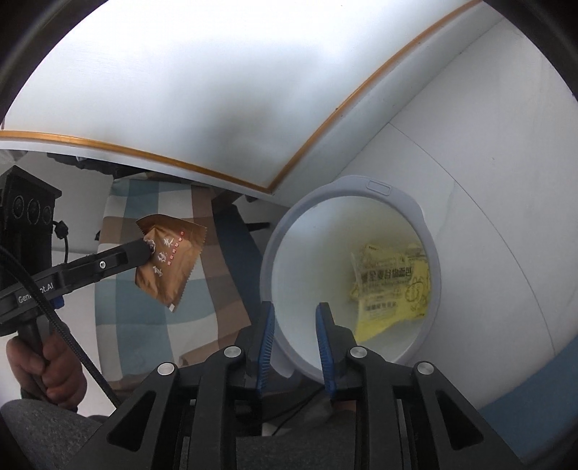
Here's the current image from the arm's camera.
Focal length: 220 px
What's the z-distance of pixel column 279, row 250 from the camera, in centimeters?
=> about 26.2 cm
Tell me the distance between the camera and pixel column 159, row 182. Answer in centimeters.
=> about 34.9 cm
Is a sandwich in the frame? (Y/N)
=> N
